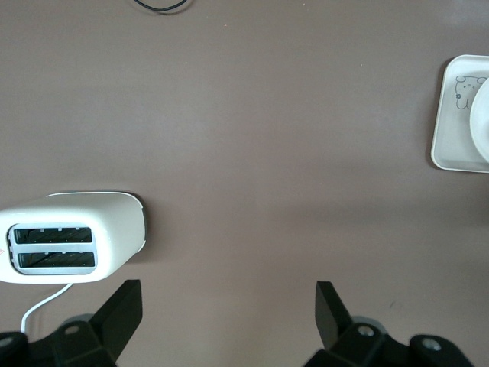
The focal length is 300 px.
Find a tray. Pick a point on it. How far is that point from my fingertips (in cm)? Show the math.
Where the fingertips would meet: pixel (228, 298), depth ≈ 16.4 cm
Tray: pixel (454, 151), depth ≈ 59.2 cm
Forward = object depth − fingertip depth = 59.2 − 16.4 = 42.8 cm
Right of the fingertips ≈ 42.8 cm
Down from the fingertips ≈ -13.4 cm
Straight-line distance = √(forward² + right² + down²) = √(42.8² + 42.8² + (-13.4)²) = 62.0 cm
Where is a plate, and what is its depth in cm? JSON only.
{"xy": [477, 107], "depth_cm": 57.8}
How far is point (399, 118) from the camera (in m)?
0.589
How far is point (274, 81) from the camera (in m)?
0.583
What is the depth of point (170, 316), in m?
0.661
